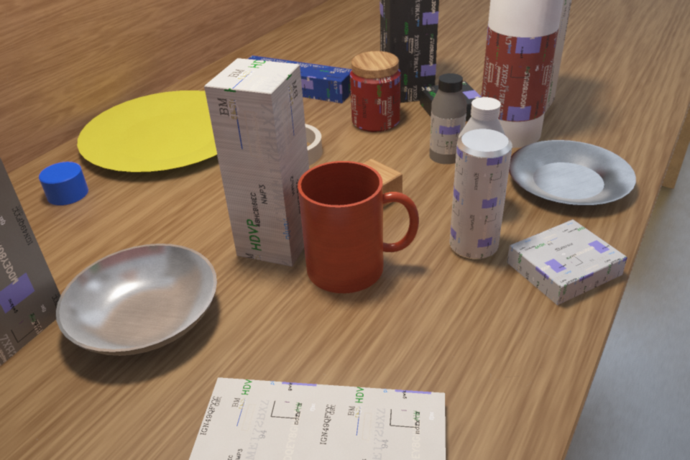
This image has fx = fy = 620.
Tell me how far into the scene the bottle at pixel column 447, row 118 sits, measured from the camera.
Options: 159.3 cm | 78.7 cm
78.7 cm
Can you tell how far the cylinder at pixel column 63, row 183 is from the camera?
Options: 154.4 cm | 19.1 cm | 38.4 cm | 77.0 cm
77.0 cm
In this picture, how far from the camera is the plate at pixel column 151, row 133?
Options: 92.5 cm | 51.6 cm
92.5 cm
From the camera, how far is the box at pixel column 261, row 155?
Options: 158.9 cm | 97.2 cm | 59.4 cm | 36.3 cm
59.4 cm
From the camera's viewpoint, is the spot at column 149, row 147 closer in than the spot at column 366, row 333?
Options: No | Yes
No
what depth is the spot at column 257, row 232 at
Options: 65.8 cm | 37.9 cm | 114.1 cm
65.8 cm
